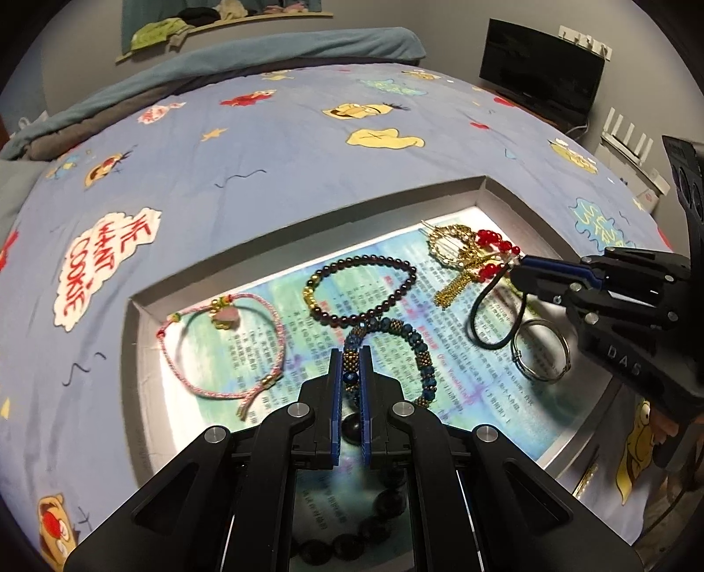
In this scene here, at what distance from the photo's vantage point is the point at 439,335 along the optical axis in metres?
0.154

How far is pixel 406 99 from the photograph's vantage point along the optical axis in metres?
0.446

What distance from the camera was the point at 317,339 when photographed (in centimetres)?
15.2

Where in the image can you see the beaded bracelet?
(365, 286)

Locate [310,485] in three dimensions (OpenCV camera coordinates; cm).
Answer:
(-2.0, 9.4, 10.4)

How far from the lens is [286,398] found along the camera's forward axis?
13.1 centimetres

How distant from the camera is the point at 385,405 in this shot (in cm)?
8.1

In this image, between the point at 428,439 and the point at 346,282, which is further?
the point at 346,282

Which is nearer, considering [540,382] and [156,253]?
[540,382]

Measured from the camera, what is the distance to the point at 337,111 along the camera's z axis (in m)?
0.379

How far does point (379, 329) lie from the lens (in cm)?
15.6

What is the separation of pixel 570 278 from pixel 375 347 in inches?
4.76

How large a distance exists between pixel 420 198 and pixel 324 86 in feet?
1.711

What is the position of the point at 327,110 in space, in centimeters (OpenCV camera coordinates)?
(-4.2, -30.4, 38.3)

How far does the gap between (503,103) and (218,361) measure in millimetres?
878

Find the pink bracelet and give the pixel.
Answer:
(220, 348)

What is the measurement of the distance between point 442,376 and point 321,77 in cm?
77.4

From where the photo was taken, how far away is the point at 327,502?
0.100 metres

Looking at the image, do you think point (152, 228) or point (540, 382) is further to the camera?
point (152, 228)
